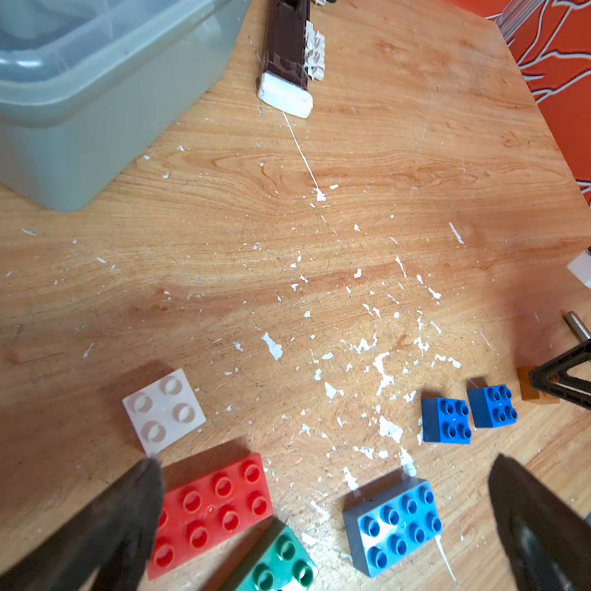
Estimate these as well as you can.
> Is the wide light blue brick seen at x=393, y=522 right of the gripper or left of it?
Right
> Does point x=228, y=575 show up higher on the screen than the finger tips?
No
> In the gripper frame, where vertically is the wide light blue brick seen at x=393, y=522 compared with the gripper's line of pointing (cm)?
Down by 13.7 centimetres
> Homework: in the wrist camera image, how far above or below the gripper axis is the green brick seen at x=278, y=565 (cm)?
Down by 12.1 centimetres
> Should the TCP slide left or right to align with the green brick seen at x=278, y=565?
Left
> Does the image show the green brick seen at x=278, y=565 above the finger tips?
No
